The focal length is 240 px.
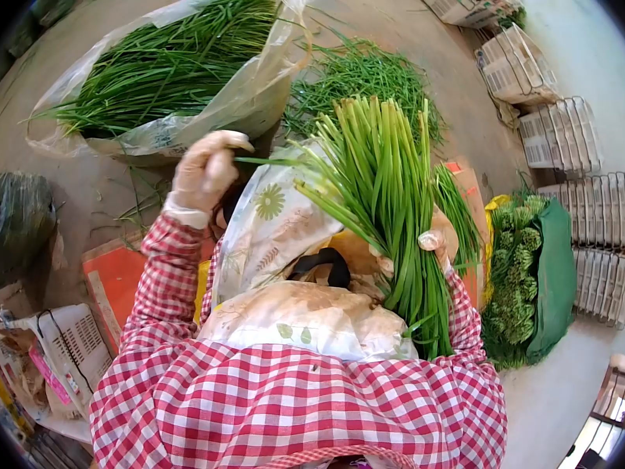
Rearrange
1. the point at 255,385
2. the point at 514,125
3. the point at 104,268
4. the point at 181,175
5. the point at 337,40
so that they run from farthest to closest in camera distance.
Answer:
the point at 514,125 > the point at 337,40 > the point at 104,268 > the point at 181,175 > the point at 255,385

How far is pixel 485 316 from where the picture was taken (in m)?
1.043

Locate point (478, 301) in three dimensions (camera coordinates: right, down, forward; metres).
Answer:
(0.914, 0.370, 1.049)

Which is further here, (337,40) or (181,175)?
(337,40)

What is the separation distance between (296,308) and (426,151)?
23.3 cm

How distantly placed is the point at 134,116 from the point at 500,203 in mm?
1643

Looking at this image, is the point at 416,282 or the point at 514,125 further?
the point at 514,125

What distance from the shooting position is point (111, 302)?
2.026ft

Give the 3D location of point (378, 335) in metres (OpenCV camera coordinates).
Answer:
(0.069, 0.105, 0.227)

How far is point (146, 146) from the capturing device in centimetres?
33.1

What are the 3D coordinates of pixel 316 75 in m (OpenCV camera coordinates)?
(0.015, -0.602, 0.763)

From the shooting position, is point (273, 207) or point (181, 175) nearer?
point (181, 175)

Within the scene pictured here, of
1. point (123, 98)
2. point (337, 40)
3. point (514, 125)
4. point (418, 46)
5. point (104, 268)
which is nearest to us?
point (123, 98)

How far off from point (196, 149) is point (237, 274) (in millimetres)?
213

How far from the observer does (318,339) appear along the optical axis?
8.18 inches

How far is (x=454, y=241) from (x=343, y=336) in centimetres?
31.7

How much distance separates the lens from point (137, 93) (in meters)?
0.317

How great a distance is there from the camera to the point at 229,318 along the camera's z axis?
237 millimetres

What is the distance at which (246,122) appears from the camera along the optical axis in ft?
1.519

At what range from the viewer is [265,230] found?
0.431 m

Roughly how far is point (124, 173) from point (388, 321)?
2.829 feet

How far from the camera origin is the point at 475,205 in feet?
2.111

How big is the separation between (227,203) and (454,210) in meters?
0.647
